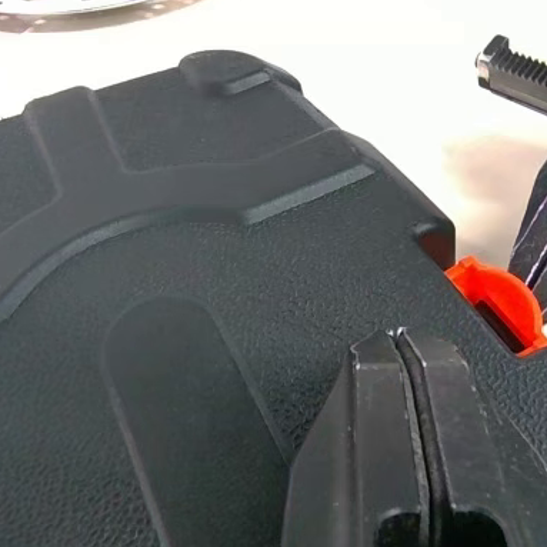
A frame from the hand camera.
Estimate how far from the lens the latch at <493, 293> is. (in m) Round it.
0.12 meters

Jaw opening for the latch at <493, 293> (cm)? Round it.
1 centimeter

